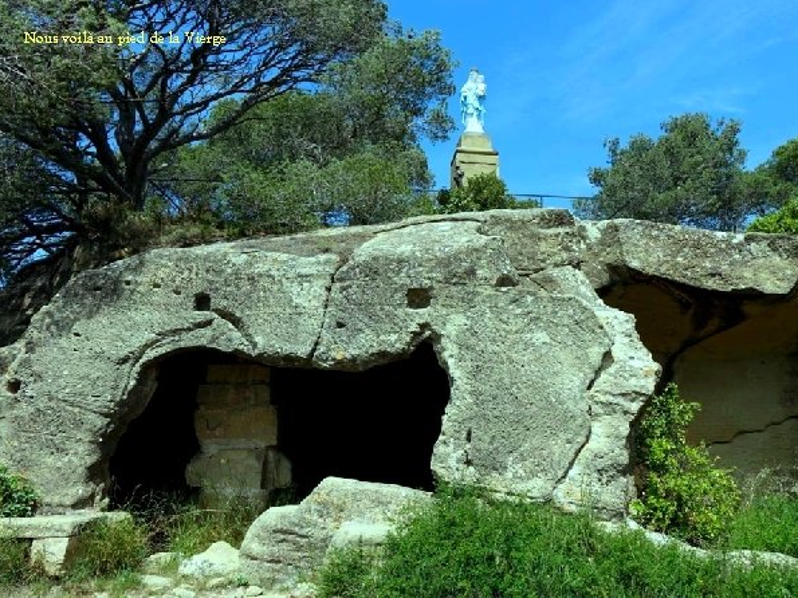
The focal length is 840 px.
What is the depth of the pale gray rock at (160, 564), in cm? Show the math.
Endpoints: (143, 563), (180, 563)
Real size ≈ 24.8 cm
Size in pixels = 180 - 143 = 37 px
Distance from the camera = focal length × real size / size in pixels = 840 × 24.8 / 37 = 563.0 cm
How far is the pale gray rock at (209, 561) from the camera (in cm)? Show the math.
Endpoints: (178, 566), (240, 563)
Real size ≈ 39.8 cm
Size in pixels = √((240 - 178)² + (566 - 563)²) = 62 px
Distance from the camera = focal length × real size / size in pixels = 840 × 39.8 / 62 = 539.2 cm
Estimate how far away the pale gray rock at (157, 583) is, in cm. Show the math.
Endpoints: (140, 582), (173, 582)
Real size ≈ 19.8 cm
Size in pixels = 173 - 140 = 33 px
Distance from the camera = focal length × real size / size in pixels = 840 × 19.8 / 33 = 504.0 cm
